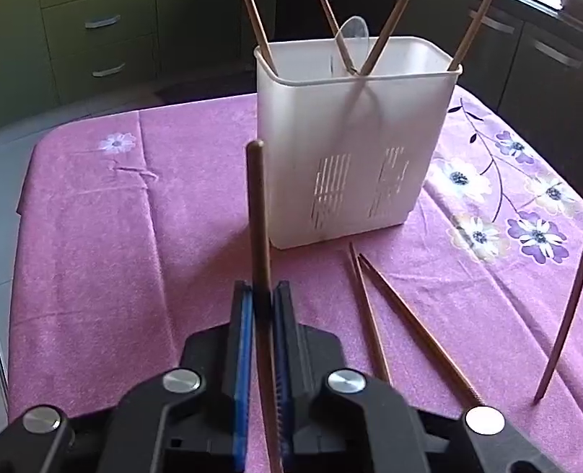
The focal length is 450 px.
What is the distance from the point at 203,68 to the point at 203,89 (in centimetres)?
12.3

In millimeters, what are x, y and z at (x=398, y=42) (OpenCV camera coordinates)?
(87, -151, 320)

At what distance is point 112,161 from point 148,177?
0.05 metres

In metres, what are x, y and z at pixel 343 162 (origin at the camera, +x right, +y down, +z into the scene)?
(0.038, -0.053, 0.316)

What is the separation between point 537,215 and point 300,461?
1.461 feet

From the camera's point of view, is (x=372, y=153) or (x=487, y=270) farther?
(x=487, y=270)

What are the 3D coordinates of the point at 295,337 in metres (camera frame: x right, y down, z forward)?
(0.001, 0.023, 0.100)

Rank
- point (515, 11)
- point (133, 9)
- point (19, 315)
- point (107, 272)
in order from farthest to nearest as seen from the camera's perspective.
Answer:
point (133, 9) > point (515, 11) > point (107, 272) > point (19, 315)

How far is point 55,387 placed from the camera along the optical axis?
0.874 feet

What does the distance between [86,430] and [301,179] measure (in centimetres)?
26.2

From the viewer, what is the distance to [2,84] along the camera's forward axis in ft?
4.62

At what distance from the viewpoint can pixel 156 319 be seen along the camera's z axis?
1.038 ft

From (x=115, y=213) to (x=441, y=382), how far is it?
0.31 meters

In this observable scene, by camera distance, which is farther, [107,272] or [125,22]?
[125,22]

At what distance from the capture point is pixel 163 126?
0.48 metres

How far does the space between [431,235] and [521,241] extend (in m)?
0.10

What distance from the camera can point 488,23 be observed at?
0.89 m

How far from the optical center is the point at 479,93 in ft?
3.35

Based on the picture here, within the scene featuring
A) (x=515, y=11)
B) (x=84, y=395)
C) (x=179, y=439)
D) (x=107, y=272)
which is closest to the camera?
(x=179, y=439)

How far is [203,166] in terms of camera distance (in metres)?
0.44

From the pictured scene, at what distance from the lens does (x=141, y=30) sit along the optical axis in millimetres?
1622

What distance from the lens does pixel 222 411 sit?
0.08 m

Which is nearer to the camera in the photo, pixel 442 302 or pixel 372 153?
pixel 372 153
